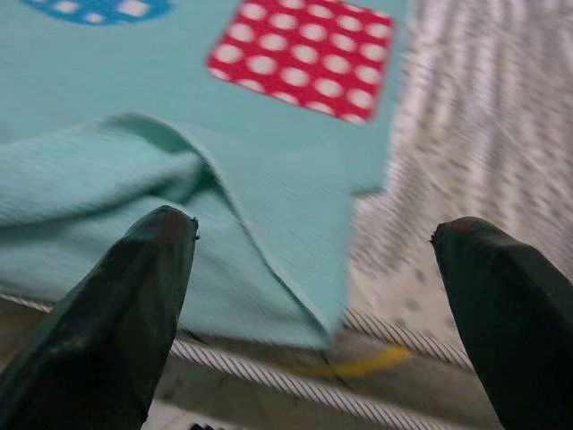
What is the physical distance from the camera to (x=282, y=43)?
30.5cm

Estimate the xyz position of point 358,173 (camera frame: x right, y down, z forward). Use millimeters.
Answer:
(51, -29, 259)

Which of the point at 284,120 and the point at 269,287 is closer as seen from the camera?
the point at 269,287

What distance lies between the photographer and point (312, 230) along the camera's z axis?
0.218 metres

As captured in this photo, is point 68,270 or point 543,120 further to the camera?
point 543,120

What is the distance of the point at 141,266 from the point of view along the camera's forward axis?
0.219ft

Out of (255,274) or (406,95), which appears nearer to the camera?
(255,274)

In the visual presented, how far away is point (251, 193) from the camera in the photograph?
20.9 cm

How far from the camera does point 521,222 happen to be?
27.0 cm

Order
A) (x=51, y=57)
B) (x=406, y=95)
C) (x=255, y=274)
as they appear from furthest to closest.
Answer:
1. (x=406, y=95)
2. (x=51, y=57)
3. (x=255, y=274)

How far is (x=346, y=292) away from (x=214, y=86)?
0.575ft

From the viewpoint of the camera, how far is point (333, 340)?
219mm

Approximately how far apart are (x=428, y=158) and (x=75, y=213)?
0.793ft

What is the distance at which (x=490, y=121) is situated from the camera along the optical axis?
1.035 feet

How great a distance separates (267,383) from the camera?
9.20 inches

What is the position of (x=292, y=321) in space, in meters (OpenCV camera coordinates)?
(0.003, 0.060, 0.203)

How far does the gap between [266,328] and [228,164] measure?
9.4 cm

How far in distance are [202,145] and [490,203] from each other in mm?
214

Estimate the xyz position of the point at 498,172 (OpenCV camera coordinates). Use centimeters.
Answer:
(16.8, -3.3, 28.9)

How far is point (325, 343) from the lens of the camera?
0.207m

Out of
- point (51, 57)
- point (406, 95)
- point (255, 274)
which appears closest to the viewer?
point (255, 274)

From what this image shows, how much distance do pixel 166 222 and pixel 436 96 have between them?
29.9cm

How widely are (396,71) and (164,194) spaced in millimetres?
235
